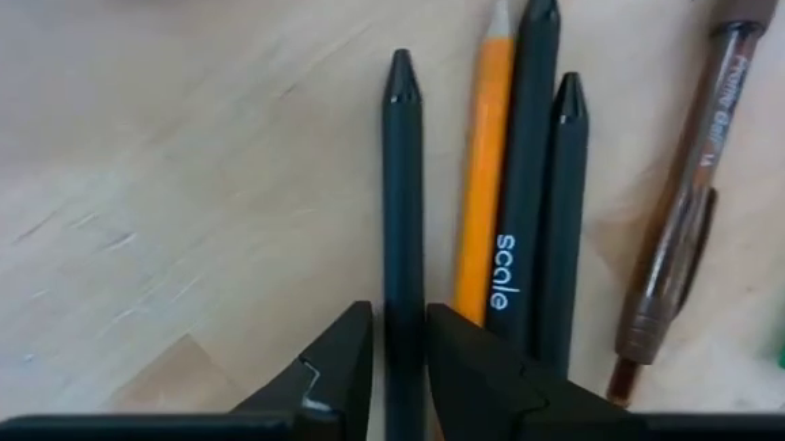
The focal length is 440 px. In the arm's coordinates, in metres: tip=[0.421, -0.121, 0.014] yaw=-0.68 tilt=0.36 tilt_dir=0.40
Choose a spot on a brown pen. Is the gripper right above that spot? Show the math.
Brown pen: at (689, 200)
Going straight down, the gripper lands at: (400, 322)
Gap right in the image ≈ 0.074 m
Gap up in the image ≈ 0.030 m
Image right, in the arm's axes = (cos(yaw), sin(yaw)) = (cos(-0.68), sin(-0.68)) = (0.778, -0.629)
Image up, in the arm's axes = (-sin(yaw), cos(yaw)) = (0.629, 0.778)
Move = gap right · image right + gap up · image up = 0.074 · (0.778, -0.629) + 0.030 · (0.629, 0.778) = (0.076, -0.023) m
New position = tip + move = (0.421, -0.121) + (0.076, -0.023) = (0.497, -0.144) m
Length of the move = √(0.076² + (-0.023)²) = 0.079 m
Lined up (within 0.02 m)? 0.079 ≥ 0.02, so no
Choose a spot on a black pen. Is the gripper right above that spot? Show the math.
Black pen: at (399, 240)
Going straight down, the gripper lands at: (400, 322)
Gap right in the image ≈ -0.001 m
Gap up in the image ≈ 0.021 m
Image right, in the arm's axes = (cos(yaw), sin(yaw)) = (cos(-0.68), sin(-0.68)) = (0.778, -0.629)
Image up, in the arm's axes = (-sin(yaw), cos(yaw)) = (0.629, 0.778)
Move = gap right · image right + gap up · image up = -0.001 · (0.778, -0.629) + 0.021 · (0.629, 0.778) = (0.012, 0.017) m
New position = tip + move = (0.421, -0.121) + (0.012, 0.017) = (0.433, -0.104) m
Length of the move = √(0.012² + 0.017²) = 0.021 m
Lined up (within 0.02 m)? 0.021 ≥ 0.02, so no
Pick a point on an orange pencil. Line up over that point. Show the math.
Orange pencil: at (481, 186)
Going straight down, the gripper lands at: (400, 322)
Gap right in the image ≈ 0.018 m
Gap up in the image ≈ 0.033 m
Image right, in the arm's axes = (cos(yaw), sin(yaw)) = (cos(-0.68), sin(-0.68)) = (0.778, -0.629)
Image up, in the arm's axes = (-sin(yaw), cos(yaw)) = (0.629, 0.778)
Move = gap right · image right + gap up · image up = 0.018 · (0.778, -0.629) + 0.033 · (0.629, 0.778) = (0.035, 0.014) m
New position = tip + move = (0.421, -0.121) + (0.035, 0.014) = (0.456, -0.107) m
Length of the move = √(0.035² + 0.014²) = 0.038 m
Already lined up (within 0.02 m)? 0.038 ≥ 0.02, so no
